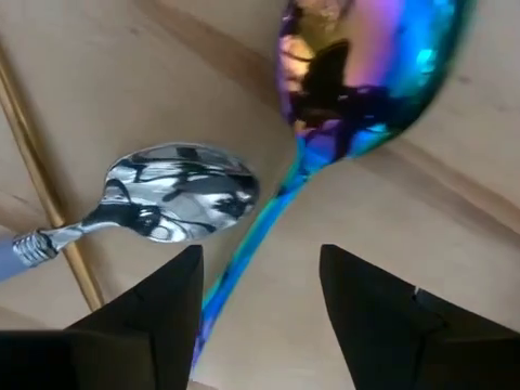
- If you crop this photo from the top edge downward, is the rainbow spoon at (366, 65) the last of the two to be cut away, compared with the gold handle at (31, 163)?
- No.
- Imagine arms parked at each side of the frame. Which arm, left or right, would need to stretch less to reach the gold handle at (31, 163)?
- Left.
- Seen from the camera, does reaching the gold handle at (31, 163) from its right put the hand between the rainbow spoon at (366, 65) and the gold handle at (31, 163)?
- Yes.
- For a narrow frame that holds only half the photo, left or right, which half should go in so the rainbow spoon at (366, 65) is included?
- Right.
